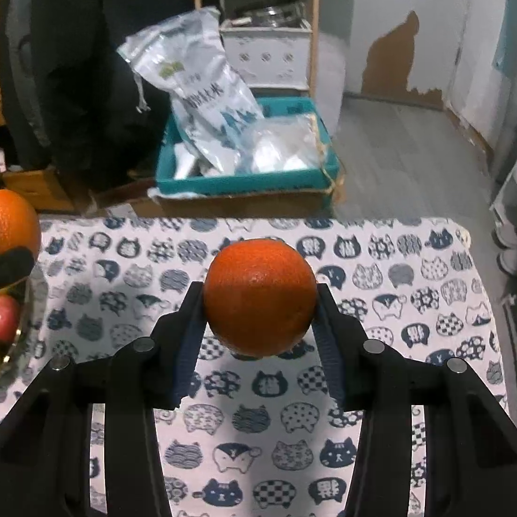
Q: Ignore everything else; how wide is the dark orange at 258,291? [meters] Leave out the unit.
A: 0.041
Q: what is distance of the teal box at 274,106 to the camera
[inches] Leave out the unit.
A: 27.0
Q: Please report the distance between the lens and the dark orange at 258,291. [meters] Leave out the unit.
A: 0.094
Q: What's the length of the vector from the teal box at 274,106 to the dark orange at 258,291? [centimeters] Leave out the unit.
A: 66.8
